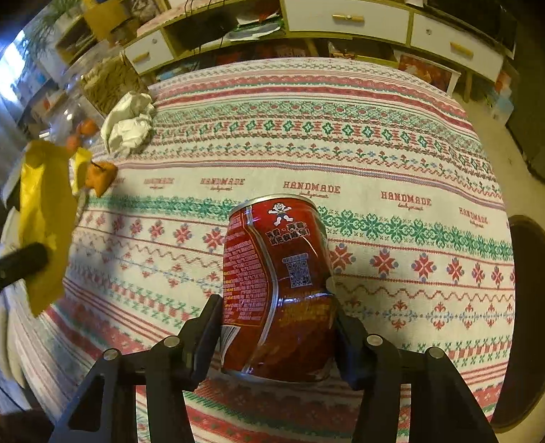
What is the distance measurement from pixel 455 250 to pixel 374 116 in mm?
138

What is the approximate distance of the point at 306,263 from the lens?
88 millimetres

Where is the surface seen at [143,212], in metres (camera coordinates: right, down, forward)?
(-0.114, -0.011, 0.172)

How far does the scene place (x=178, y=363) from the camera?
6.2cm

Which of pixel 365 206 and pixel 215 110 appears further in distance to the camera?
pixel 215 110

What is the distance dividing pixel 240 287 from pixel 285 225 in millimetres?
33

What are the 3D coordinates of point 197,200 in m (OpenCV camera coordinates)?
(-0.058, -0.017, 0.165)

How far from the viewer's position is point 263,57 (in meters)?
0.79

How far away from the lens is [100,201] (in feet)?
0.63

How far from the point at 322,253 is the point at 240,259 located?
0.04 meters

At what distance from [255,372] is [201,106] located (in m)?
0.27

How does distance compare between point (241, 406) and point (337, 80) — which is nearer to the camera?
point (241, 406)

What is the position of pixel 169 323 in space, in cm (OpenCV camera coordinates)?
(-7.0, 6.7, 12.5)

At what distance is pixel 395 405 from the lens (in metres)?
0.04

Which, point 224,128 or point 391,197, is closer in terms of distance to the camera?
point 391,197

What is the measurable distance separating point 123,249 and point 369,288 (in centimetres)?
19.3

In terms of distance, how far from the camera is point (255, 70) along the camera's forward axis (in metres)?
0.25

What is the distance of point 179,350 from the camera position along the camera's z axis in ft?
0.22

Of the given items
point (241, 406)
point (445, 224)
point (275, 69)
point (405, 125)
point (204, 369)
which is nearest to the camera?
point (204, 369)

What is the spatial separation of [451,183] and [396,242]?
8.4 cm

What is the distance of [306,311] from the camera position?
7.9 cm

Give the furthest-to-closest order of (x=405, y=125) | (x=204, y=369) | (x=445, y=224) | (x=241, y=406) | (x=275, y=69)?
1. (x=275, y=69)
2. (x=405, y=125)
3. (x=445, y=224)
4. (x=241, y=406)
5. (x=204, y=369)

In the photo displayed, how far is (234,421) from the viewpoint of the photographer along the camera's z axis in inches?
3.52
